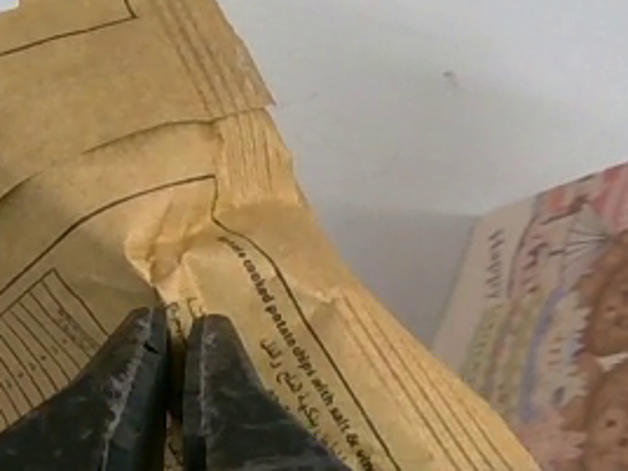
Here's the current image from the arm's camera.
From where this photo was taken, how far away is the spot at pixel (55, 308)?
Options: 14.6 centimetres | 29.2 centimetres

14.6 centimetres

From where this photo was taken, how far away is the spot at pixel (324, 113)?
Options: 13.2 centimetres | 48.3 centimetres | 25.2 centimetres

48.3 centimetres

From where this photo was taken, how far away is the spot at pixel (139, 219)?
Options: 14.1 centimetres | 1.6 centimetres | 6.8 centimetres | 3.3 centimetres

14.1 centimetres

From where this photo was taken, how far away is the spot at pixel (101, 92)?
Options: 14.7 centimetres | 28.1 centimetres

14.7 centimetres

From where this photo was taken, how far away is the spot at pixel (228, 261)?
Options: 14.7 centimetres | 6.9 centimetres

14.7 centimetres

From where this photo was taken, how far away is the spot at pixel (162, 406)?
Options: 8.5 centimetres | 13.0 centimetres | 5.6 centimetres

13.0 centimetres

